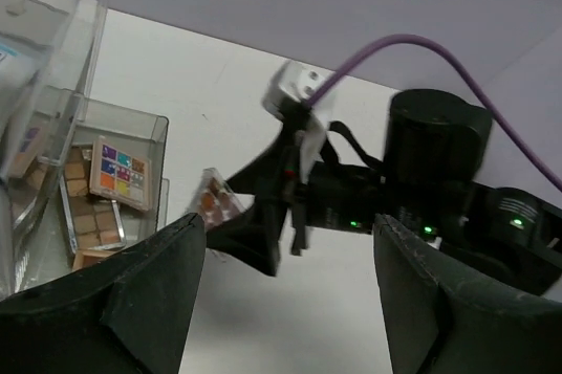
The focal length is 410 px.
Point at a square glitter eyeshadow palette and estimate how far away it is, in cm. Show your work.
Pixel: (120, 175)
Edge pixels: (92, 163), (149, 184)
Span in the image = √((149 - 92)² + (184 - 163)²) = 61 px
Physical span ≈ 6.8 cm
Distance from the camera = focal length · physical span / span in the image = 410 · 6.8 / 61 = 45.7 cm
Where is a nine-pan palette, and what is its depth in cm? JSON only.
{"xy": [94, 225], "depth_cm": 42.5}
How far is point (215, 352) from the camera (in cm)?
45.0
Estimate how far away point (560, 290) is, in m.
0.263
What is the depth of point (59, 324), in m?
0.063
